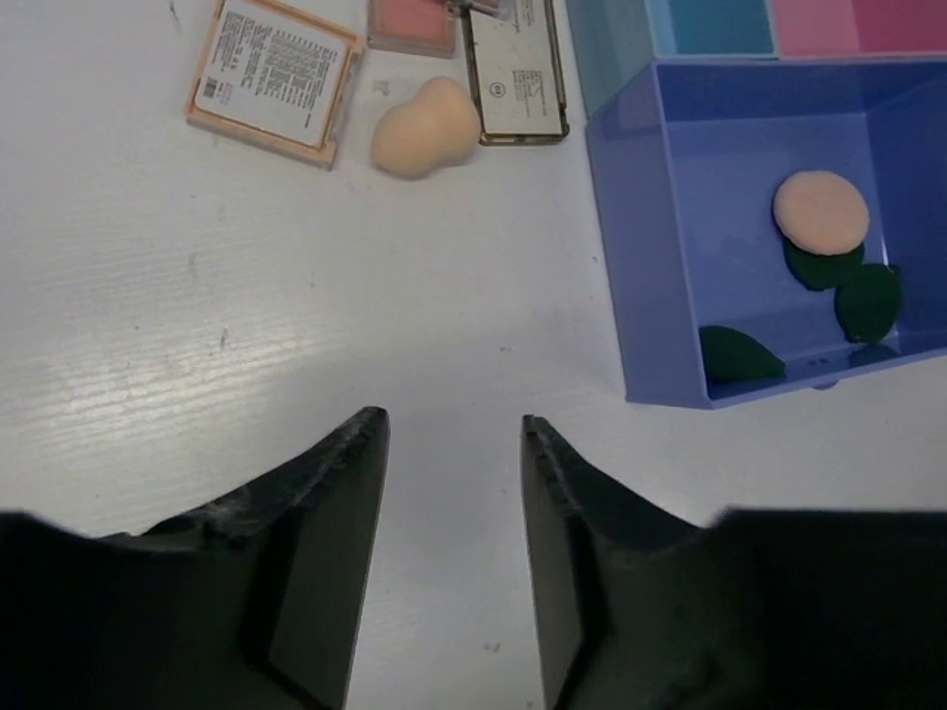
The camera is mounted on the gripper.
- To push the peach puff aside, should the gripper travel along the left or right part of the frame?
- right
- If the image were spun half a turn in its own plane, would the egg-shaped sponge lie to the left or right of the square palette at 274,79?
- left
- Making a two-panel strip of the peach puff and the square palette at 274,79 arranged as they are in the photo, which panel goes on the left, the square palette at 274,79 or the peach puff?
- the square palette
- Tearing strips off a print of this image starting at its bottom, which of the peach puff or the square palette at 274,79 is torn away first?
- the peach puff
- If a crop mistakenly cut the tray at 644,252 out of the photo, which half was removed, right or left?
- right
